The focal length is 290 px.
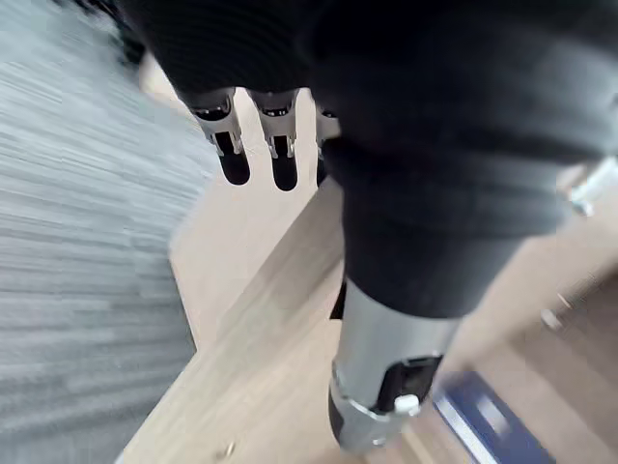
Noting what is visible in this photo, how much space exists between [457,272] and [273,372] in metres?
0.114

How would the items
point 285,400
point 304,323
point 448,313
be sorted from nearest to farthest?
point 448,313 → point 304,323 → point 285,400

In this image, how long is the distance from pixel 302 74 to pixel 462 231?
0.048 metres

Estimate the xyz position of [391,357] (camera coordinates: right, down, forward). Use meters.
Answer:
(0.017, 0.027, 0.069)

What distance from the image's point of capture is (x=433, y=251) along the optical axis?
5.4 cm

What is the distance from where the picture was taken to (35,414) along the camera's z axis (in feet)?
1.834

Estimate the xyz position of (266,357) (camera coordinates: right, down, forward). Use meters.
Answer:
(-0.022, 0.049, 0.123)

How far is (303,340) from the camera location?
131 mm

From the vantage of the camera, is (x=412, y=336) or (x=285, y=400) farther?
(x=285, y=400)

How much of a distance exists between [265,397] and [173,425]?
43mm

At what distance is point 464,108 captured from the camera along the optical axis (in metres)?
0.037

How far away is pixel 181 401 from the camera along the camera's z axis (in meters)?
0.123

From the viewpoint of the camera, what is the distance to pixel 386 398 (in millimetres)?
74

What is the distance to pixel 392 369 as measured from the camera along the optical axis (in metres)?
0.070

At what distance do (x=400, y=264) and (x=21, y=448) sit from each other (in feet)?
2.618

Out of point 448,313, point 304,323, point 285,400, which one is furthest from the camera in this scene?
point 285,400

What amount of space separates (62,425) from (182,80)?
79.1 centimetres

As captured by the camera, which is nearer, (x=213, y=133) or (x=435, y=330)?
(x=435, y=330)

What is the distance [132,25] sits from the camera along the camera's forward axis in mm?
66

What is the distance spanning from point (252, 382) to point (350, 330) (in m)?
0.081

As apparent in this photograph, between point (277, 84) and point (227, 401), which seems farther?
point (227, 401)

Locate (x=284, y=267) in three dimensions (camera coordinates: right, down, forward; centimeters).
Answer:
(-0.9, 0.7, 8.1)

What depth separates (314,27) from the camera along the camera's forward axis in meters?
0.042
